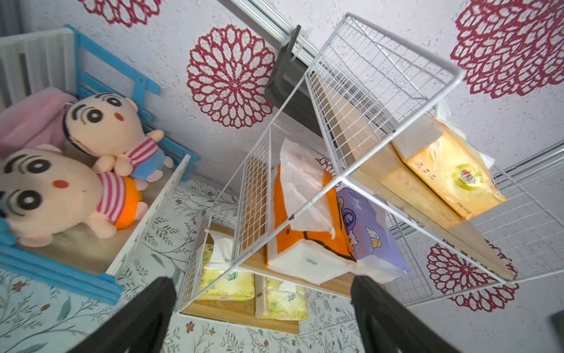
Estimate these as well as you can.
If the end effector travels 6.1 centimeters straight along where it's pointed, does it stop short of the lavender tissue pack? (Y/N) Y
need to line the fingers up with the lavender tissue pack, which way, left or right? Right
